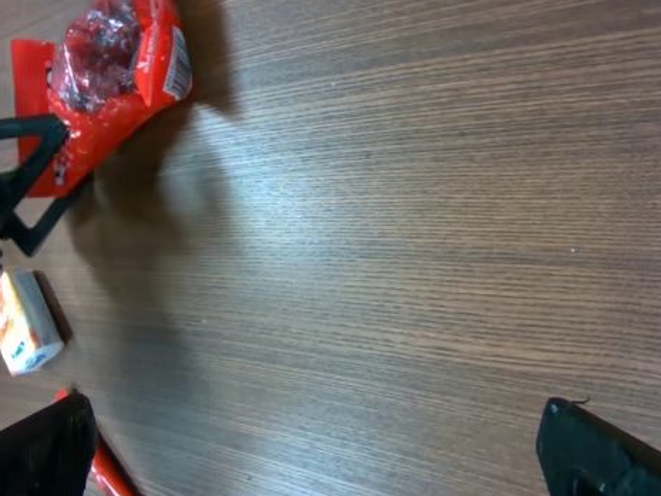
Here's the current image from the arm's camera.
Question: Who is nearer to the camera, the spot at (648, 44) or the spot at (377, 193)? Use a full sentence.
Answer: Comparing the spot at (648, 44) and the spot at (377, 193), the smaller distance from the camera belongs to the spot at (648, 44).

Question: Report the depth value at the spot at (46, 60). (Unit: centimeters) No need to be exact. Use a full sentence.
Answer: Relative to the camera, the spot at (46, 60) sits at a depth of 31cm.

Question: How far does the camera sit from the bag? (Unit: centimeters) No need to be exact. Use a full sentence. Answer 'NOT_FOUND' if you can't see it.
Answer: Judging by eye, the bag is 27cm from the camera.

